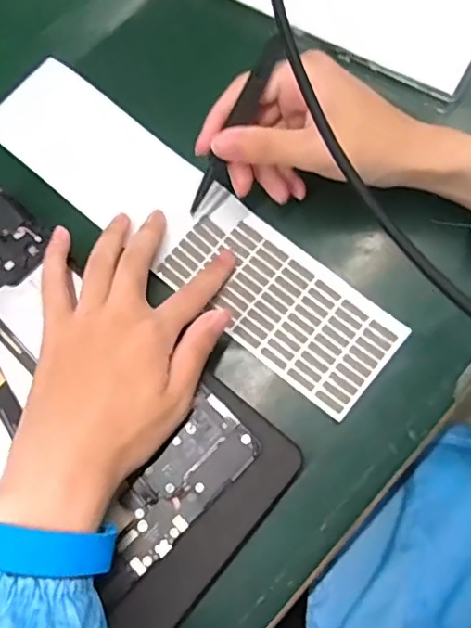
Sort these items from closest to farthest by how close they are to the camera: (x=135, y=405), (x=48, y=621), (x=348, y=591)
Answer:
(x=48, y=621) < (x=135, y=405) < (x=348, y=591)

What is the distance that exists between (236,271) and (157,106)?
132mm

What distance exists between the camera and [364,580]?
17.76 inches

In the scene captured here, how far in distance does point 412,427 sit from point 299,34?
0.278 metres

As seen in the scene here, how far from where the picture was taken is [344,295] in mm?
358

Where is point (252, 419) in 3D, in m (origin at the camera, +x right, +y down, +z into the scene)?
(0.010, 0.060, 0.325)

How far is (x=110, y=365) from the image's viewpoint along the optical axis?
0.961 ft

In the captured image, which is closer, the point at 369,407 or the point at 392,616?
the point at 369,407

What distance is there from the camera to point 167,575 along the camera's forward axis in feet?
0.996

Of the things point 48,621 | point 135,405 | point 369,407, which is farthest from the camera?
point 369,407

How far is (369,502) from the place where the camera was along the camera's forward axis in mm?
334

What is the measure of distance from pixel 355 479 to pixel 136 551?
12.9 centimetres

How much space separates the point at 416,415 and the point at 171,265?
17.7cm

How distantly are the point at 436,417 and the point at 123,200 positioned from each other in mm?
244

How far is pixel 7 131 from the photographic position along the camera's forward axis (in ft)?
1.306

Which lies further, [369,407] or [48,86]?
[48,86]

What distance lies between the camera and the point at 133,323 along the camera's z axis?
30.6 cm

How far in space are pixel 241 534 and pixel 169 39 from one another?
333mm

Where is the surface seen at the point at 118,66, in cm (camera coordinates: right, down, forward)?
(-8.3, -17.6, 40.2)

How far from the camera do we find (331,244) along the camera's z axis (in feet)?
1.190

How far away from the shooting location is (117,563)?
308mm

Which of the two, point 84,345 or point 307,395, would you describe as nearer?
point 84,345

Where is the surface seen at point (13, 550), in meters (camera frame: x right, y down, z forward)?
(-0.100, 0.106, 0.259)
